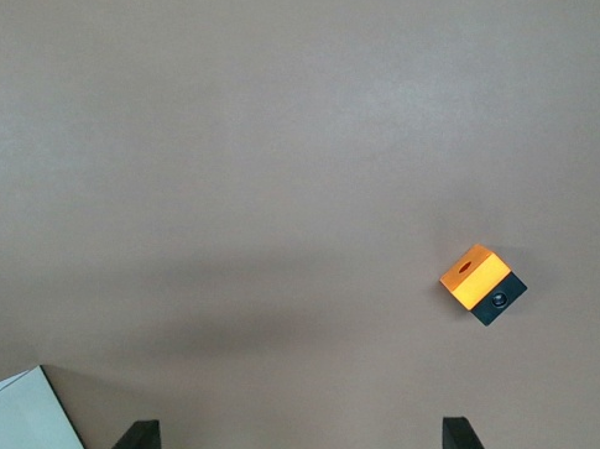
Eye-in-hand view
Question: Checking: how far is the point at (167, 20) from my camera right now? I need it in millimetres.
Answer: Approximately 636 millimetres.

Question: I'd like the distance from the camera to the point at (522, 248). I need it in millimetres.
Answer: Approximately 636 millimetres.

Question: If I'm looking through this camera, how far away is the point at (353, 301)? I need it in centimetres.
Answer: Approximately 66.3 centimetres.

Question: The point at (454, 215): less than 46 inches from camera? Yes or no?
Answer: Yes.

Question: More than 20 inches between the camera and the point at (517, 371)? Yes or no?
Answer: Yes.

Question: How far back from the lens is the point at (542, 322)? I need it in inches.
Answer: Approximately 25.4 inches.

